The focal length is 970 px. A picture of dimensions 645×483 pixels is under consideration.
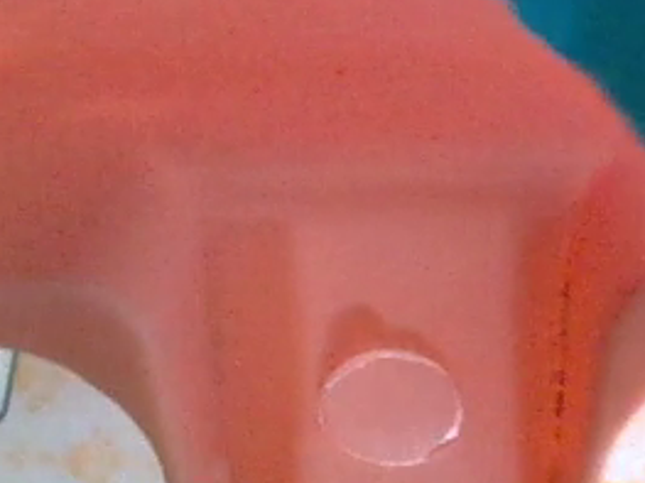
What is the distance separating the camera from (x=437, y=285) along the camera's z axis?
0.066 m

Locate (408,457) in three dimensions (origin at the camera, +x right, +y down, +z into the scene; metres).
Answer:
(0.006, 0.016, 0.073)

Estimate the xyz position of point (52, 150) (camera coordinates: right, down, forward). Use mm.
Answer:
(-18, -6, 66)

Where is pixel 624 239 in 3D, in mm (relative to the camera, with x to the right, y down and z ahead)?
(18, 0, 58)

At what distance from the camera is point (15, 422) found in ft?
2.862

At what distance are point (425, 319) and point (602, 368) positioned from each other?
0.044 feet

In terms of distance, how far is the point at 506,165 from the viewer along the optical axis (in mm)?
63

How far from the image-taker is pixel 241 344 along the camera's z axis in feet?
0.225

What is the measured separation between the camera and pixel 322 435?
7.2 cm

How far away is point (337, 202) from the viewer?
64 mm

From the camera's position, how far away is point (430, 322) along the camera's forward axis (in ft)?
0.221

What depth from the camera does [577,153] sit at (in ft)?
0.205

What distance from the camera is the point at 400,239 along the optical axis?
0.065 m
